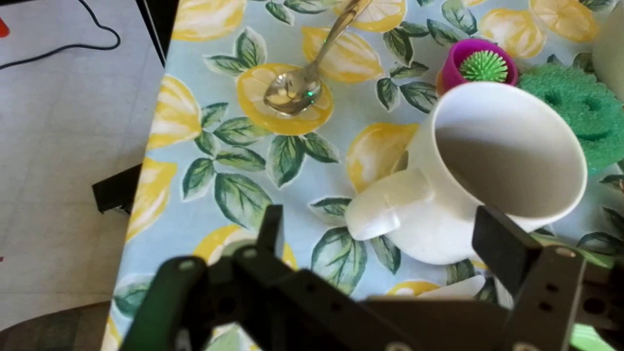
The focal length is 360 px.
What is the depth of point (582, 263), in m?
0.110
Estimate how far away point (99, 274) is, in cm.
89.2
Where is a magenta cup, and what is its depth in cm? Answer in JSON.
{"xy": [452, 68], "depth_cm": 29.2}
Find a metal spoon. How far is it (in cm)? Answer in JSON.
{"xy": [295, 90], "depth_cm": 27.4}
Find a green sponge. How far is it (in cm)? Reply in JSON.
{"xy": [580, 102], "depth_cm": 28.7}
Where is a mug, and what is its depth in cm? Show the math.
Location: (429, 234)
Edge pixels: (416, 259), (547, 106)
Size in pixels = sqrt((547 - 416)**2 + (259 - 106)**2) = 201 px
Real size ~ 12.0 cm
Depth = focal length * real size / size in pixels = 360 * 12.0 / 201 = 21.5 cm
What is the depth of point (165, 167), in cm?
25.2
